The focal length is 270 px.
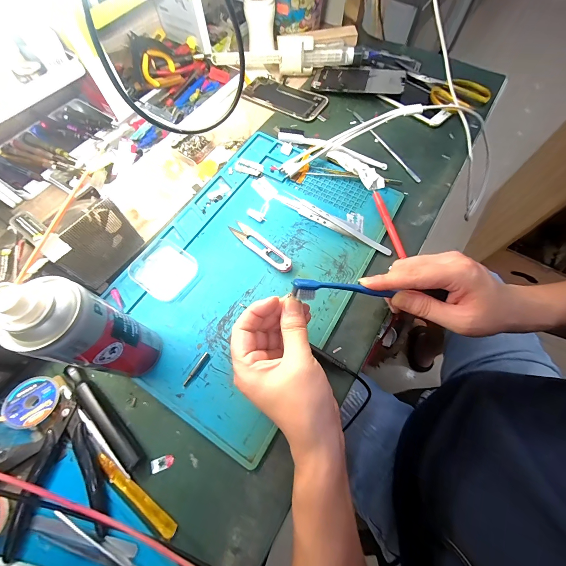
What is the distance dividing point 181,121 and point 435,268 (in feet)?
1.434

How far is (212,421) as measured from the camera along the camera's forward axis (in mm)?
261

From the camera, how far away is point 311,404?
19.9 cm

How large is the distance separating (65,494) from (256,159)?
1.432ft

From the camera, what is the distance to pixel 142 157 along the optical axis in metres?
0.413

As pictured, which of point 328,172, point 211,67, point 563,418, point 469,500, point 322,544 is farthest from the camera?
point 211,67

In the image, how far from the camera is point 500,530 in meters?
0.185

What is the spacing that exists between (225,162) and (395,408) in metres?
0.524

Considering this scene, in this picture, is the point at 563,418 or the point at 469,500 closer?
the point at 469,500

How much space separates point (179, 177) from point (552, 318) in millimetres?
470

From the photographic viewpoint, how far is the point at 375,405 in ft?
1.601

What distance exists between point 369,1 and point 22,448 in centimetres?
79.9

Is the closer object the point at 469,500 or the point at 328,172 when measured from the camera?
the point at 469,500

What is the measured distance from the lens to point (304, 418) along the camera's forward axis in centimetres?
20.0

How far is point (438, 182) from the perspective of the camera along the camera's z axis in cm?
38.6

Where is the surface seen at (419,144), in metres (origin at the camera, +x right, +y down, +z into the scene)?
(0.213, -0.215, 0.419)

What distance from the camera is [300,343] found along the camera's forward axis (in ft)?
0.717

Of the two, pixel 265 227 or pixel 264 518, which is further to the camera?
pixel 265 227

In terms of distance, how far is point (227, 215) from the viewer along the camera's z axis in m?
0.362

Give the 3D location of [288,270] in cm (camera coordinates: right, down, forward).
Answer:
(0.6, -1.5, 32.4)

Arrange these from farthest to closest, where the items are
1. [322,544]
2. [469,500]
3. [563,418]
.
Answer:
[563,418], [469,500], [322,544]

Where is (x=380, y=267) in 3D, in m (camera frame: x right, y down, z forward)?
(0.119, -0.019, 0.329)

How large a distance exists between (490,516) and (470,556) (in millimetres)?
31
